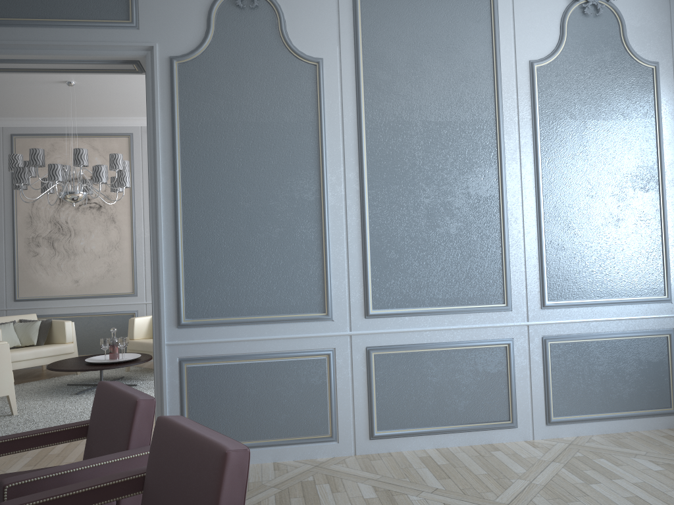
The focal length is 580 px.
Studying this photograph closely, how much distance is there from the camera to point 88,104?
5964 mm

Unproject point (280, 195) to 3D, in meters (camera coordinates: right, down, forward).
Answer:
(-0.31, -0.25, 3.16)

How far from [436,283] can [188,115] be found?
1630mm

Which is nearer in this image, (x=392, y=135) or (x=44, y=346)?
(x=392, y=135)

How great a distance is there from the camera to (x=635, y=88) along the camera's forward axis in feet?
11.4

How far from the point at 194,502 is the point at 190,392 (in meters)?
1.69

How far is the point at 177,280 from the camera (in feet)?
10.1

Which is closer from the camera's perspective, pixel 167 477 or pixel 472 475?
pixel 167 477

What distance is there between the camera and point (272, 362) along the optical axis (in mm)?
3128

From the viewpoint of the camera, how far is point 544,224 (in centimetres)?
337

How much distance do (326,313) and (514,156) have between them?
4.61 feet

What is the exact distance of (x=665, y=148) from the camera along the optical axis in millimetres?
3494

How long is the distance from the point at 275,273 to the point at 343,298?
397 millimetres

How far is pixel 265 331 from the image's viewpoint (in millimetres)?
3129

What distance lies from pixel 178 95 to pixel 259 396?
1.66 metres

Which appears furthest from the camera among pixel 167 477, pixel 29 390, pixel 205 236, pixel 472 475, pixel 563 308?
pixel 29 390

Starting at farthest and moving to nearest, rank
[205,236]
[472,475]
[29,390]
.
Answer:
[29,390], [205,236], [472,475]

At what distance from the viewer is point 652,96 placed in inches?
138

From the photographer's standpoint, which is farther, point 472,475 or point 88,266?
point 88,266

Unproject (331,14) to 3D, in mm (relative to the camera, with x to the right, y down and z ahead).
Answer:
(-31, -1264, 3239)

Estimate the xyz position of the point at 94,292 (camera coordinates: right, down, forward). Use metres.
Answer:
(-2.69, 0.56, 6.48)

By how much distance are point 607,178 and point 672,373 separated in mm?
1214

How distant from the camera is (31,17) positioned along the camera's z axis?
3019 millimetres
